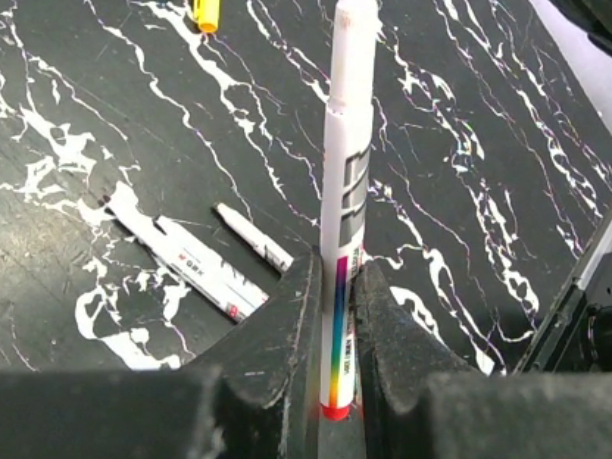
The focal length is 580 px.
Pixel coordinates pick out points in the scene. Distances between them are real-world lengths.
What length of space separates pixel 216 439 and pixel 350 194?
0.276ft

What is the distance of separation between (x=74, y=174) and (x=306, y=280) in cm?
18.2

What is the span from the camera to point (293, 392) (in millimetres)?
85

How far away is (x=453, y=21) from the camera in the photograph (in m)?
0.485

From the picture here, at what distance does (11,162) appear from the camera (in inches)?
10.18

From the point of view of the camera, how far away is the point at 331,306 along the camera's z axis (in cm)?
14.1

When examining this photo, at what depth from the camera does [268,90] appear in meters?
0.349

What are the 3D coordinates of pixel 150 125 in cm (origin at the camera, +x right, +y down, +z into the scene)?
(-7.9, -5.3, 30.0)

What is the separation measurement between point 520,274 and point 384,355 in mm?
384

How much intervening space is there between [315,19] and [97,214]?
0.205 meters

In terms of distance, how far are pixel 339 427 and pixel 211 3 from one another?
24.7cm

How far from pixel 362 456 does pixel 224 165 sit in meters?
0.175

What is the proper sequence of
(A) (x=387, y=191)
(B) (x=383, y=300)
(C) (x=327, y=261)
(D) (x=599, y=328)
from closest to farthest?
(B) (x=383, y=300), (C) (x=327, y=261), (A) (x=387, y=191), (D) (x=599, y=328)

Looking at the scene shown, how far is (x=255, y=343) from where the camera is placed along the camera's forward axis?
0.308 ft

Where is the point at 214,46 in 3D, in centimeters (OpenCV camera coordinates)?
(-5.3, -10.7, 33.6)

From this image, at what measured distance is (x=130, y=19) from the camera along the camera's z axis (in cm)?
31.0

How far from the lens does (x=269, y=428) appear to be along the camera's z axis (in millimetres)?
63

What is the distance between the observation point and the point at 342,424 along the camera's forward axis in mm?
315

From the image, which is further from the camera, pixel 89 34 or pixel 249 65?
pixel 249 65

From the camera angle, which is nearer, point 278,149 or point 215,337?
point 215,337

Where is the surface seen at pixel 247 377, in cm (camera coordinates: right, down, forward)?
(-0.8, 2.0, 7.9)

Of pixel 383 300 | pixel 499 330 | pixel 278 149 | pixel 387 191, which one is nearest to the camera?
pixel 383 300

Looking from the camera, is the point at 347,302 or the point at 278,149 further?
the point at 278,149
